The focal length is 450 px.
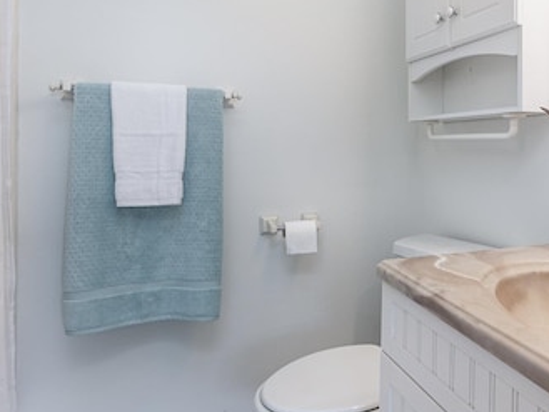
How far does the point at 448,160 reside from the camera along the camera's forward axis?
5.36 feet

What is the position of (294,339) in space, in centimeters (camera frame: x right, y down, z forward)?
(10, 51, 183)

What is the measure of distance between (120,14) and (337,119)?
83cm

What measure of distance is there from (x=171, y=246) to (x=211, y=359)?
0.46 metres

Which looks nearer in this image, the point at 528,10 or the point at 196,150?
the point at 528,10

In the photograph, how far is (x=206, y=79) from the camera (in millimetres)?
1660

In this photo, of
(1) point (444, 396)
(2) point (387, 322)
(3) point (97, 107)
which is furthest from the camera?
(3) point (97, 107)

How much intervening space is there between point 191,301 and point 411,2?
50.1 inches

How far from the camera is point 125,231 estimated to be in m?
1.61

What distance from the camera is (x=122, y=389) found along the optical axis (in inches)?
68.6

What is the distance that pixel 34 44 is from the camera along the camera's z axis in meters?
1.56

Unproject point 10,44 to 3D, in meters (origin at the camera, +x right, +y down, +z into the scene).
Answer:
(-0.76, -0.49, 1.50)

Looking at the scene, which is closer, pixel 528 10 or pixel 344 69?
pixel 528 10

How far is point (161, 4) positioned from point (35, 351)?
119cm

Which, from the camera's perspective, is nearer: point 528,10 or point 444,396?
point 444,396

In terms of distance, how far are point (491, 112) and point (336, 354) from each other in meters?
0.88

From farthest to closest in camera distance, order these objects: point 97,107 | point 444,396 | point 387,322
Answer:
point 97,107 > point 387,322 > point 444,396

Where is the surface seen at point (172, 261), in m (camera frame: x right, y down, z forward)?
(-0.31, 0.17, 1.63)

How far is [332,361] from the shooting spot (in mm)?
1417

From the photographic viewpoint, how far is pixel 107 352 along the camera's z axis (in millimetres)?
1719

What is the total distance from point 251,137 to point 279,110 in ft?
0.48

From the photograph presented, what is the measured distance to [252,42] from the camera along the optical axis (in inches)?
65.9

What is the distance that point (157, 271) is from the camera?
1.64m
